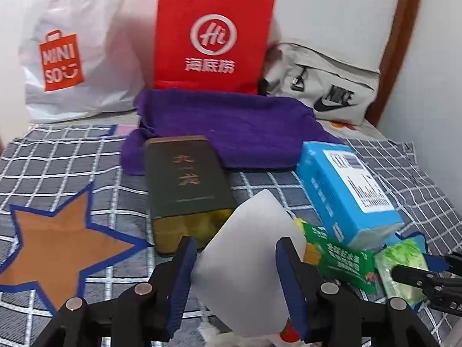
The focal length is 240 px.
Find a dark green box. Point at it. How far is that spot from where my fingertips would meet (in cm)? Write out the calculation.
Where the fingertips would meet: at (234, 244), depth ≈ 13.1 cm
Dark green box: at (184, 185), depth ≈ 21.1 cm
Forward = object depth - fingertip depth = 21.1 - 13.1 = 8.0 cm
Right of the fingertips ≈ -4.5 cm
Down from the fingertips ≈ -3.3 cm
Total distance = √(forward² + right² + down²) = √(8.0² + (-4.5)² + (-3.3)²) = 9.8 cm
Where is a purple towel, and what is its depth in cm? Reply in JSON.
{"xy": [239, 127], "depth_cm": 43.2}
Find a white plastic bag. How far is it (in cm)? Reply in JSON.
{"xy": [72, 49], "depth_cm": 26.2}
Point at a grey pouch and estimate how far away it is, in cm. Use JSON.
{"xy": [324, 84], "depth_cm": 49.4}
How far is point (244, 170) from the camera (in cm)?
34.1
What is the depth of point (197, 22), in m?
0.367
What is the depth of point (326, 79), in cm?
49.0
